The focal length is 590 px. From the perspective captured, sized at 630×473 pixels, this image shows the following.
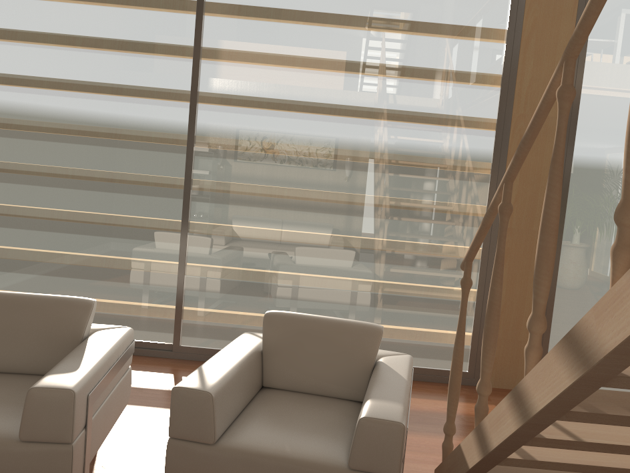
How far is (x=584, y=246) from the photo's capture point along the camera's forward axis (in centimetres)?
419

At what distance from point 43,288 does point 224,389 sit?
2.56 meters

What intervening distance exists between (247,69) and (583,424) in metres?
3.10

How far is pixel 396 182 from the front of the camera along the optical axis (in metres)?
4.15

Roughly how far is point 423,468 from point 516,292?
1.71 m

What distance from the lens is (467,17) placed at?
4034mm

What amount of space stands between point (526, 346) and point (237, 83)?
3020mm

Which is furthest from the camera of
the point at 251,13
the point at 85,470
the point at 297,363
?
the point at 251,13

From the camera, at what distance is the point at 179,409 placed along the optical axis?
224 cm

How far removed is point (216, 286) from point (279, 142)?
3.68 ft

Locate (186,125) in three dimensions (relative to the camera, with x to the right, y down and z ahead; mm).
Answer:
(-904, -778, 4173)

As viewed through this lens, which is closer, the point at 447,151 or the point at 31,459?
the point at 31,459

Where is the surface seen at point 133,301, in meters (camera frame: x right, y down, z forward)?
(-1.31, 0.47, 4.31)

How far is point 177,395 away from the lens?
88.0 inches

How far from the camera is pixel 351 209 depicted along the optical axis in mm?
4183

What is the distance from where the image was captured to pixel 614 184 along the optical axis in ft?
13.6

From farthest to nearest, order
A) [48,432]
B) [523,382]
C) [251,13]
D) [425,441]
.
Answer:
[251,13] > [425,441] > [48,432] > [523,382]

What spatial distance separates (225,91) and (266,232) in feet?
3.36

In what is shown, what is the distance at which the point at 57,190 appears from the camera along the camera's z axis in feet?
13.9

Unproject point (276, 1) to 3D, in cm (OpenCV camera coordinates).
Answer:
(-26, -161, 405)

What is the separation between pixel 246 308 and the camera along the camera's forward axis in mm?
4269

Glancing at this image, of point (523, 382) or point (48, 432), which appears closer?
point (523, 382)

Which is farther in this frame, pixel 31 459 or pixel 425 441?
pixel 425 441
